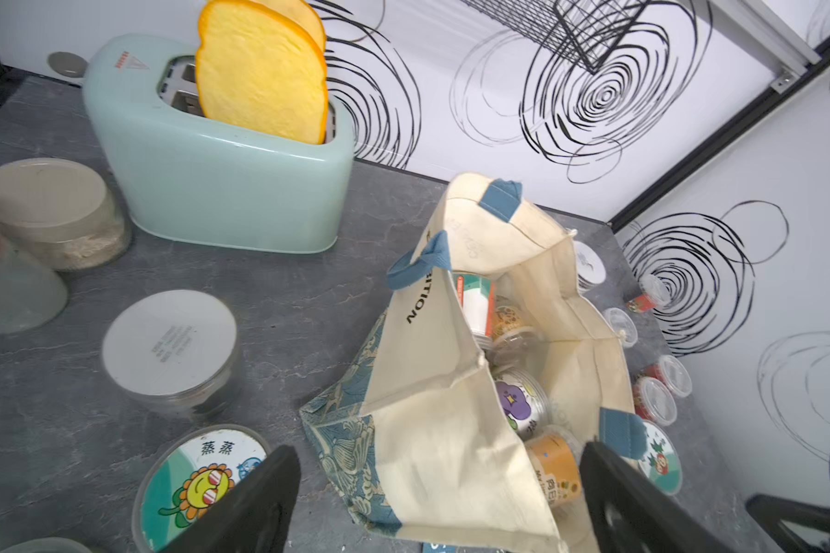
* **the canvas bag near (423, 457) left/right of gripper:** left
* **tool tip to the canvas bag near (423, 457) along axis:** 95 millimeters
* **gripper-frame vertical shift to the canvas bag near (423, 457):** down by 137 millimeters
